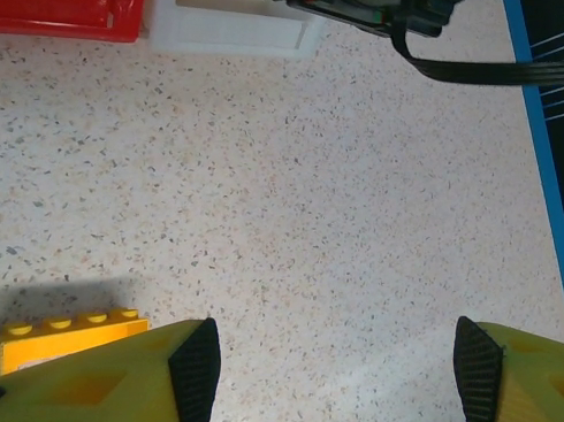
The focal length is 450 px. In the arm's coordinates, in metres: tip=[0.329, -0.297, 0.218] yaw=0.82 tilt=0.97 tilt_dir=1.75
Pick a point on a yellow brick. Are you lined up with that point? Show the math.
Yellow brick: pixel (67, 332)
Spot straight below the gripper: (107, 311)
Error right in the image ≈ -0.019 m
Error up in the image ≈ -0.009 m
Image right, in the arm's axes = (cos(yaw), sin(yaw)) = (cos(0.82), sin(0.82)) = (0.682, 0.731)
Image up, in the arm's axes = (-sin(yaw), cos(yaw)) = (-0.731, 0.682)
Move = error right * image right + error up * image up = -0.019 * (0.682, 0.731) + (-0.009) * (-0.731, 0.682) = (-0.006, -0.020) m
Target = tip + move = (0.329, -0.297) + (-0.006, -0.020) = (0.323, -0.317) m
Distance to move = sqrt((-0.006)^2 + (-0.020)^2) = 0.021 m
Lined up (within 0.02 m)? 0.021 >= 0.02, so no
